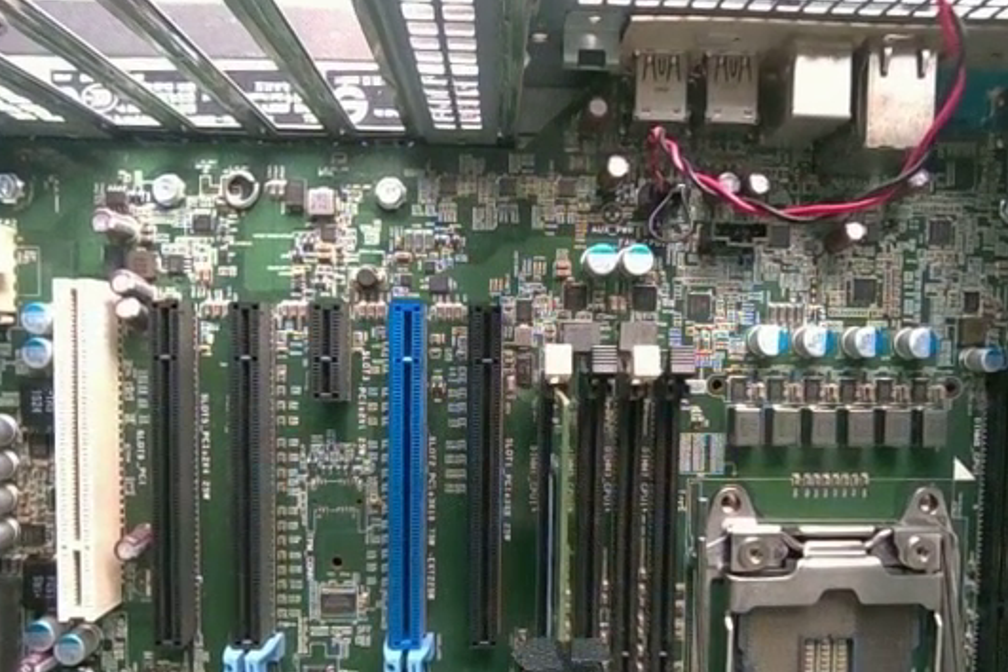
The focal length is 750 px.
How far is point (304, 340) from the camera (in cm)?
20.0
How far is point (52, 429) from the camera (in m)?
0.20
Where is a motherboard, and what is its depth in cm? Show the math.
Position in the image: (380, 418)
Edges: (16, 486), (988, 451)
Size in pixels = sqrt((988 - 16)^2 + (486 - 451)^2) = 973 px
True size ≈ 26.6 cm
Depth = focal length * true size / size in pixels = 750 * 26.6 / 973 = 20.5 cm
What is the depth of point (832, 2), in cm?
15.9
